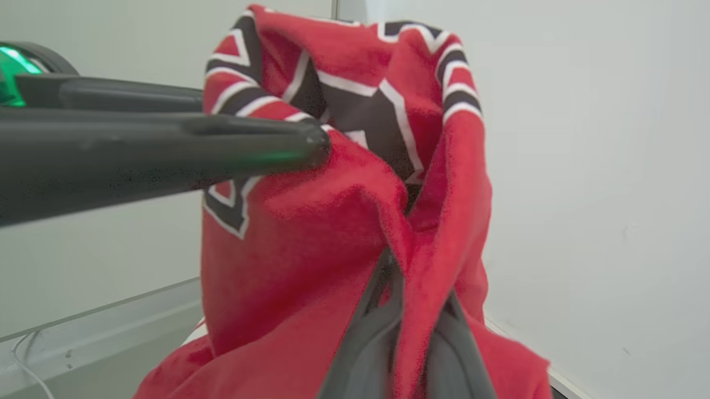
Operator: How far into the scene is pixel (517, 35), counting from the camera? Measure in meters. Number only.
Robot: 0.495
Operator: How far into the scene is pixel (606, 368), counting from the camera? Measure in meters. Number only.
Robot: 0.445
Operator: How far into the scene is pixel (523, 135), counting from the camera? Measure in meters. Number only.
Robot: 0.508
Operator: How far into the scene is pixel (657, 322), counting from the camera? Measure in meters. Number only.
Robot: 0.389
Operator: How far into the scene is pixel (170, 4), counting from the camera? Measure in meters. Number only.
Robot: 0.546
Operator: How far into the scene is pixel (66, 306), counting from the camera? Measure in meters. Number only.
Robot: 0.581
